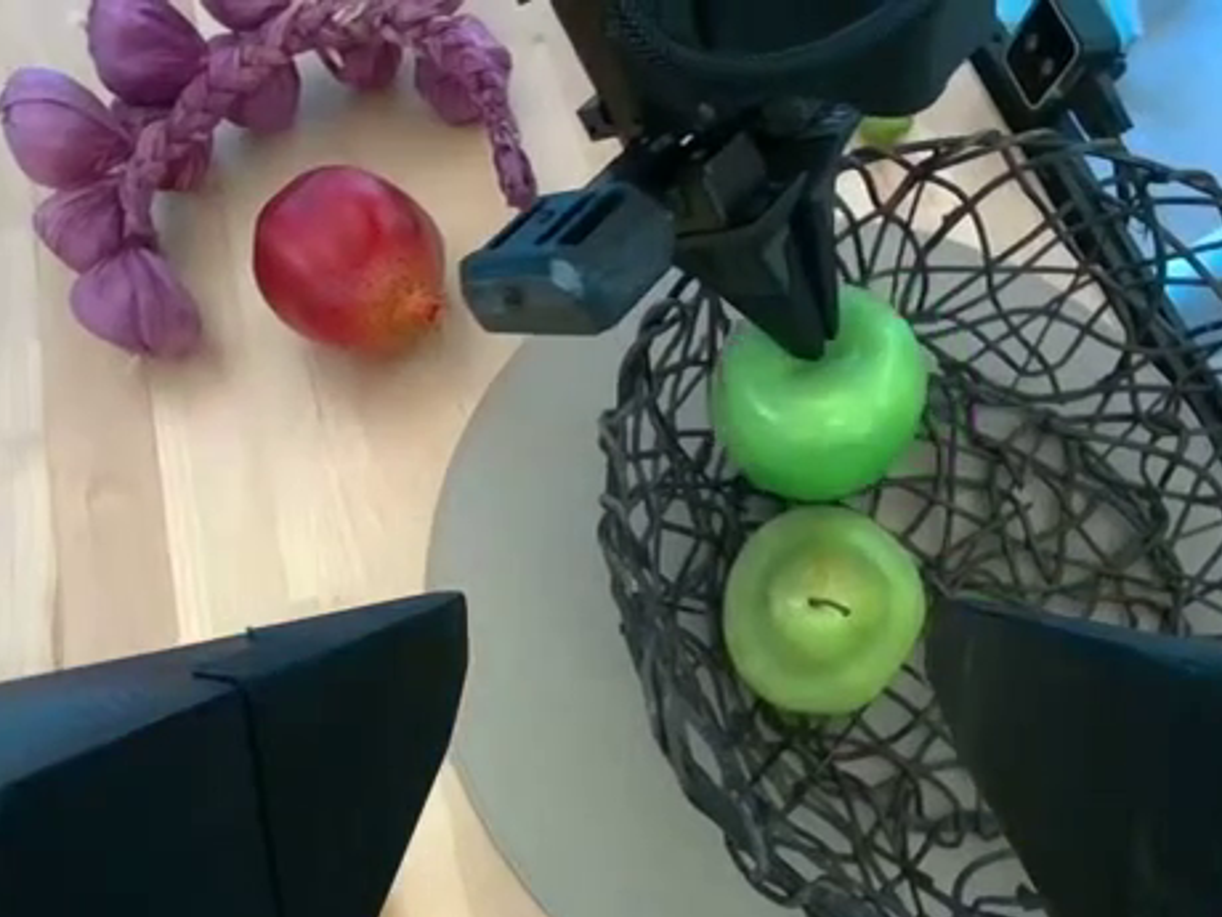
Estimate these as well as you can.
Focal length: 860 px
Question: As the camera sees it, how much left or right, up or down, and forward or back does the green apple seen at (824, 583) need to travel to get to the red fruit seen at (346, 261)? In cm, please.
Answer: left 18.0, then up 12.4, then forward 6.4

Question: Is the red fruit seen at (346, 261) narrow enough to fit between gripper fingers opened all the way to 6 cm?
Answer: Nope

